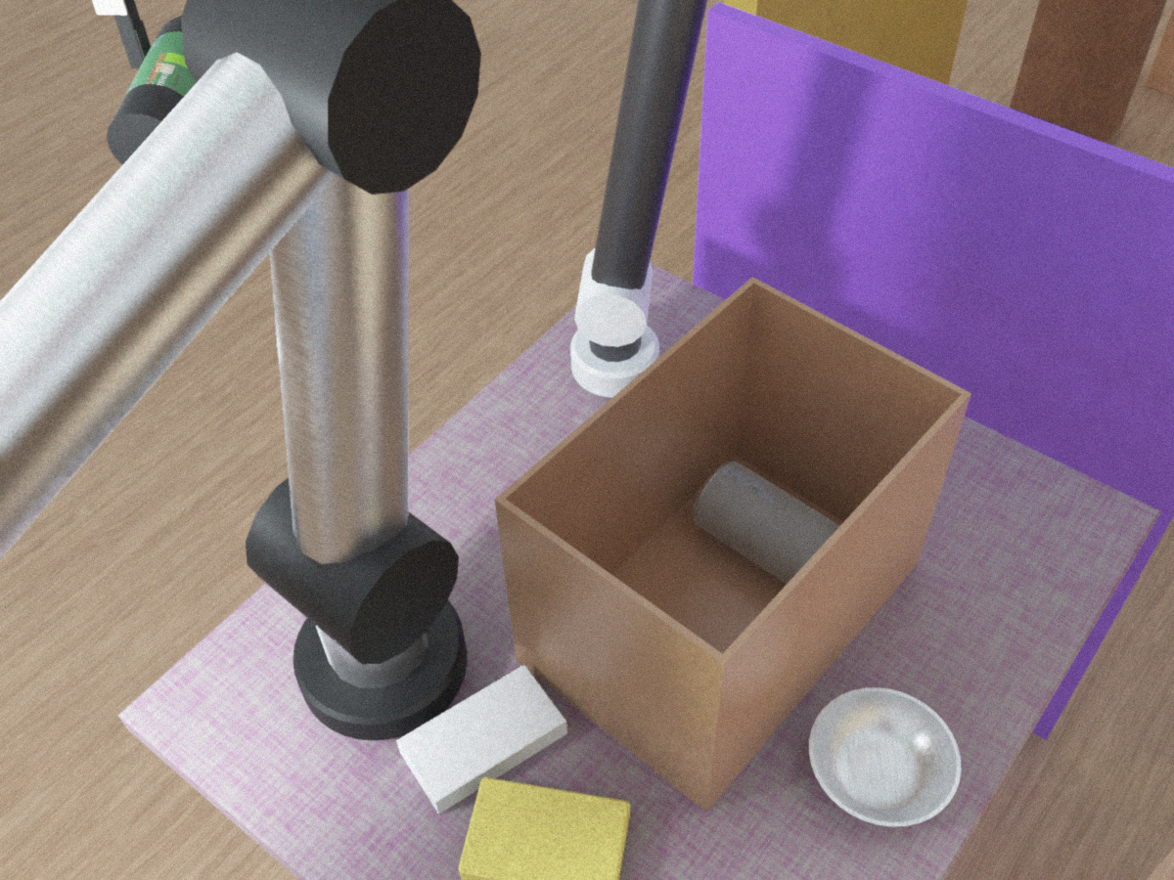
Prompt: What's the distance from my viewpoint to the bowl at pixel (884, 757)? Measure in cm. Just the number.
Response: 94.2

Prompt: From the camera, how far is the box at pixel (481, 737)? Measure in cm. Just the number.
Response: 94.0

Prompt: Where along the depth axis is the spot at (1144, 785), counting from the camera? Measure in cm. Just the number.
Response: 161.9

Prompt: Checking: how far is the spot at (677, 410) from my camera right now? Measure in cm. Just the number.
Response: 99.1

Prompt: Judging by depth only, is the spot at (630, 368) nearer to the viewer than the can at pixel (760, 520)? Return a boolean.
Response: false

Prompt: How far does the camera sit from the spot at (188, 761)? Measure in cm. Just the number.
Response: 95.9

